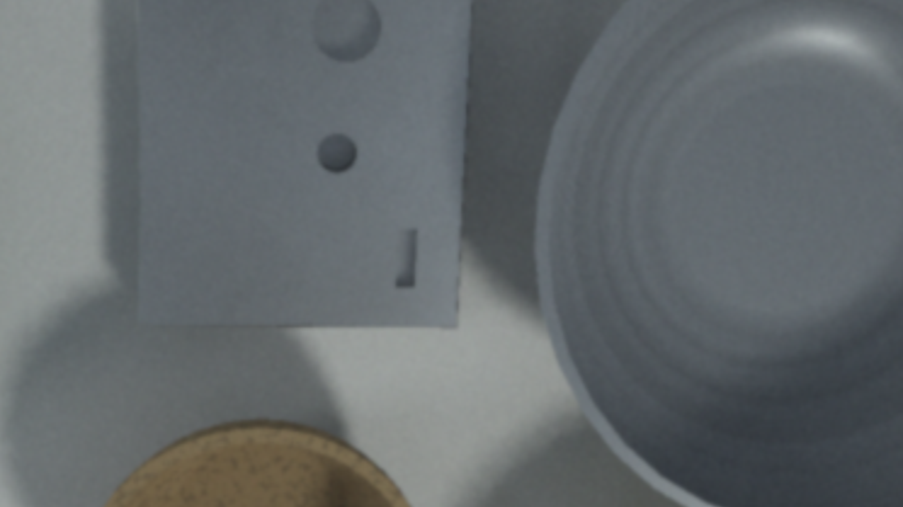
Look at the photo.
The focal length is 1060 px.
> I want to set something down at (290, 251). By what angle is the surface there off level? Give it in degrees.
0
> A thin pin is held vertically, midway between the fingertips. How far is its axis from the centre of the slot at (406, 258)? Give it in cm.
3
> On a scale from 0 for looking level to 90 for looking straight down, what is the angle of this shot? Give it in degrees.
75
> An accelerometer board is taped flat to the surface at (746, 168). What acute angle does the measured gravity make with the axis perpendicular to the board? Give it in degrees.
0
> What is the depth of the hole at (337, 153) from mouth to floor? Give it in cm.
1
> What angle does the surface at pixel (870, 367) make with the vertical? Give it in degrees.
55
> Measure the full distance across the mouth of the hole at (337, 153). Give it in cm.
1
